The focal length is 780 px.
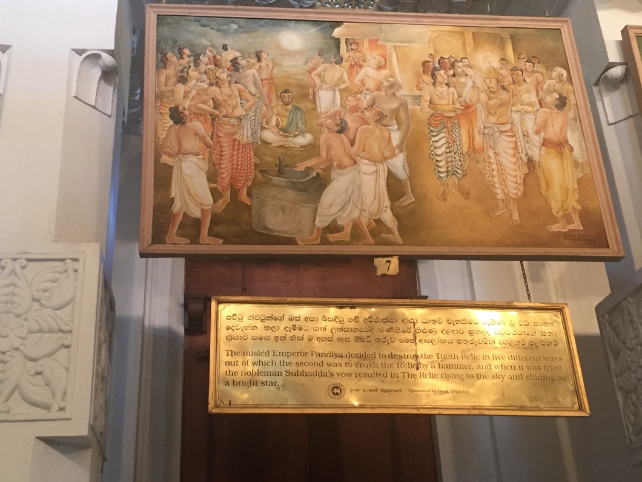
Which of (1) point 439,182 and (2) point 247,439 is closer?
(1) point 439,182

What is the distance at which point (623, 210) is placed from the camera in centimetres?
466

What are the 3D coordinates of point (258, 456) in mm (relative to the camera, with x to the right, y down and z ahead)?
(-436, 1508, 5486)

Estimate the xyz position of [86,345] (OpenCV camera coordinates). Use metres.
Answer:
(-1.10, 0.49, 3.65)

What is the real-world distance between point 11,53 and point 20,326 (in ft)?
5.73

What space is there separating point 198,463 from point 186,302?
1.18 meters

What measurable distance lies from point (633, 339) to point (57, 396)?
3036 millimetres

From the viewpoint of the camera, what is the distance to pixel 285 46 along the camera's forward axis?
4.65 m

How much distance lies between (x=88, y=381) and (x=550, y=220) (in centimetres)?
255

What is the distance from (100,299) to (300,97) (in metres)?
1.63

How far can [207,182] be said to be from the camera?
13.7ft

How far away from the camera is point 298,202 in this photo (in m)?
4.18

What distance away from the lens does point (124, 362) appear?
5.46 metres

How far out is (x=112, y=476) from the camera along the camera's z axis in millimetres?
5148

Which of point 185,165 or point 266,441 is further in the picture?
point 266,441

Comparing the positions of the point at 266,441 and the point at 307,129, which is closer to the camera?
the point at 307,129

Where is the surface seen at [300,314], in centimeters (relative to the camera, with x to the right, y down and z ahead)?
(-11, 39, 413)

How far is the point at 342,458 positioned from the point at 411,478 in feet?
1.67

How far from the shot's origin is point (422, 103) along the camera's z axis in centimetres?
462

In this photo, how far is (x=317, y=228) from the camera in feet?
13.5

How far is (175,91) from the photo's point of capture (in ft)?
14.3
